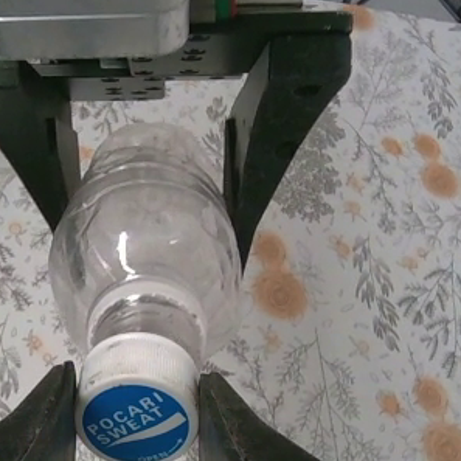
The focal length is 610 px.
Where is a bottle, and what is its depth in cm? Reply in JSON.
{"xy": [146, 261], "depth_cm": 17.0}
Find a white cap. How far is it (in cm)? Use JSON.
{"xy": [135, 405], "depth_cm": 13.5}
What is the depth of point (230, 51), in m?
0.175
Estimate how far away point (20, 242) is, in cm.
47.4
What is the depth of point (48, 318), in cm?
45.2
